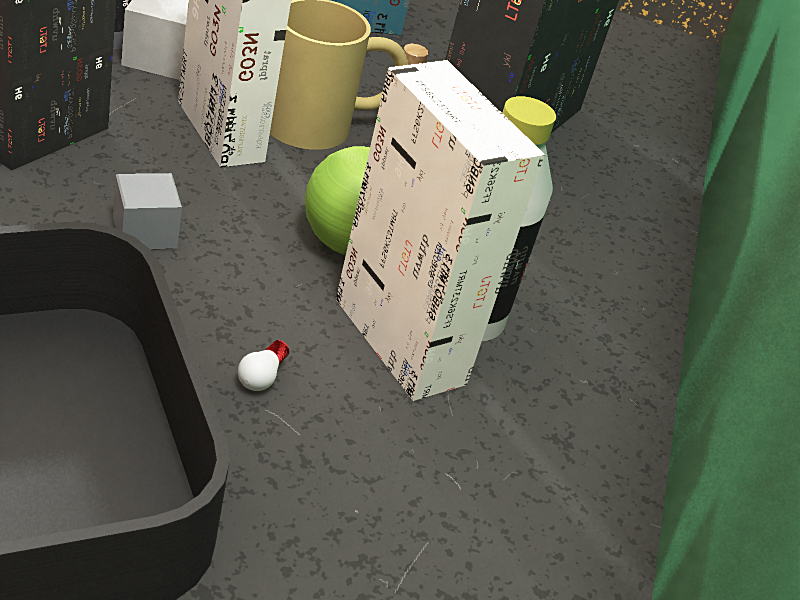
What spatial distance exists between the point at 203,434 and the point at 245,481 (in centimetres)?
6.0

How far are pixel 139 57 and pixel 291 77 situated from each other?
0.455 feet

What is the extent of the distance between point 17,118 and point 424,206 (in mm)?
294

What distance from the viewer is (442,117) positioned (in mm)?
631

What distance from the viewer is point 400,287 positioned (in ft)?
2.287

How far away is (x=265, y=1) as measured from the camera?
77.7 centimetres

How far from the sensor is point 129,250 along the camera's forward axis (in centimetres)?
67.3

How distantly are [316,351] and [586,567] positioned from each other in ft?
0.673

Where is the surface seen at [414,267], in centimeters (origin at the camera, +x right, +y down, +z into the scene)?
(0.8, -1.8, 68.0)

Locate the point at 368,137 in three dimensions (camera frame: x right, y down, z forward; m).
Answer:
(-0.024, -0.124, 0.921)

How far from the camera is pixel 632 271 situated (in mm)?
859

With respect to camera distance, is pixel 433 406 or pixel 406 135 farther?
pixel 433 406

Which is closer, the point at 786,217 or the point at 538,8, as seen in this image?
the point at 786,217

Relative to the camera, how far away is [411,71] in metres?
0.661

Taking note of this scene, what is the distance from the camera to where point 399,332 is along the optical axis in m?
0.708

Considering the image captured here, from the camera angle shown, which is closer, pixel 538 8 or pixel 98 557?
pixel 98 557

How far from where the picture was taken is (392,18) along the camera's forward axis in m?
1.044
